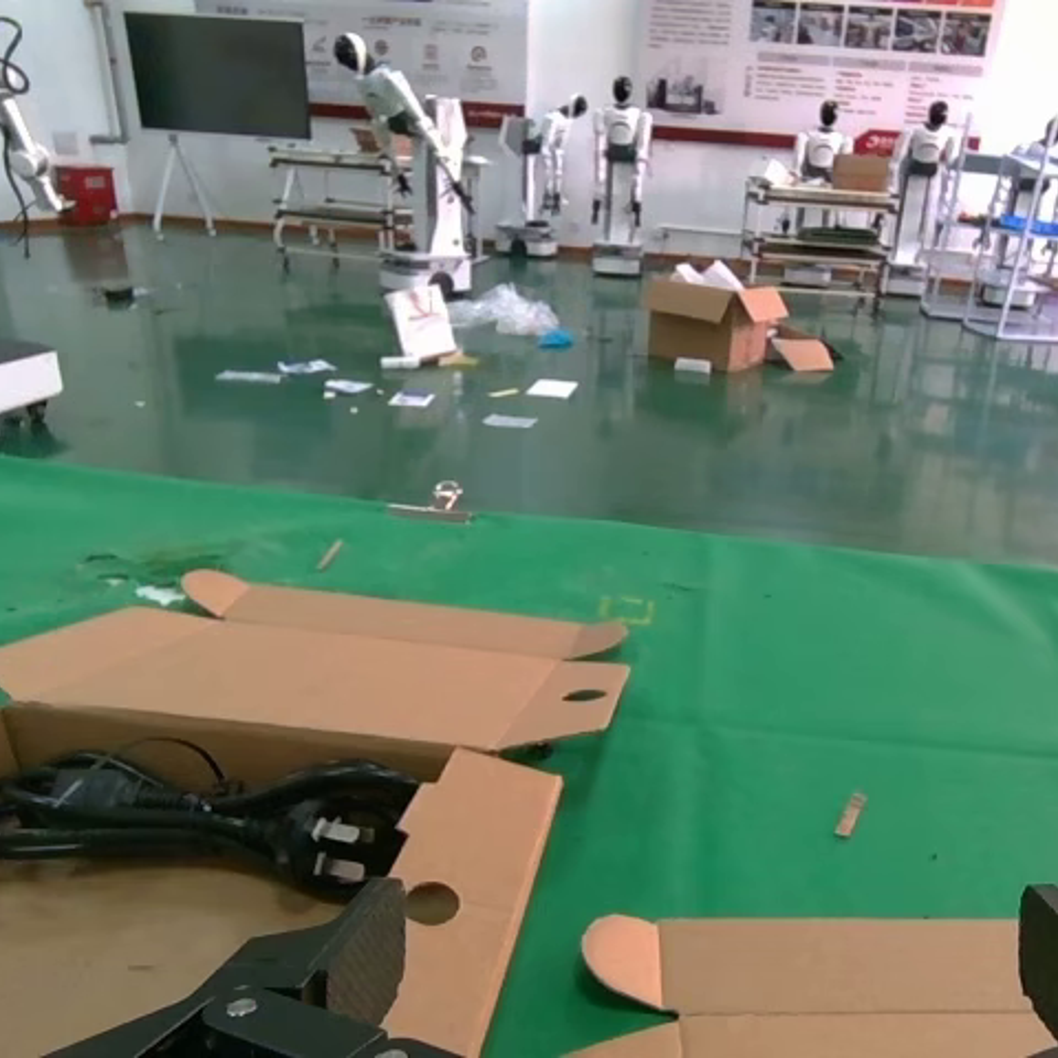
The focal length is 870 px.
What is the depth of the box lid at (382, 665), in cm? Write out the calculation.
True size ≈ 31.9 cm
Opposite edges: (55, 631), (620, 690)
Size in the image = sqrt((620 - 55)^2 + (690 - 631)^2) = 568 px
Depth = focal length * true size / size in the image = 870 * 31.9 / 568 = 48.9 cm
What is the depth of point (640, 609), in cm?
62.7
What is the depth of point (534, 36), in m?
5.566
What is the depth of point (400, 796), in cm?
38.9
